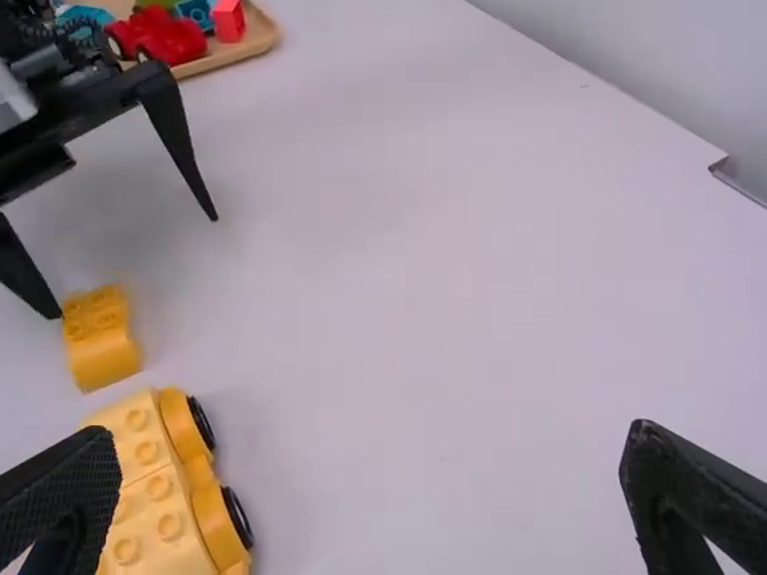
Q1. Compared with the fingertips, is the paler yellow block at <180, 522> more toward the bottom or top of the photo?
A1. Bottom.

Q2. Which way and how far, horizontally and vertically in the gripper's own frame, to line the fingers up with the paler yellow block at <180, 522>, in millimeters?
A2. Left: 69 millimeters / down: 98 millimeters.

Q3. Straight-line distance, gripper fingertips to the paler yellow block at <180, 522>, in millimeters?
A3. Roughly 134 millimeters.

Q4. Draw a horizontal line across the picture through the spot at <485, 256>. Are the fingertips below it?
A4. Yes.

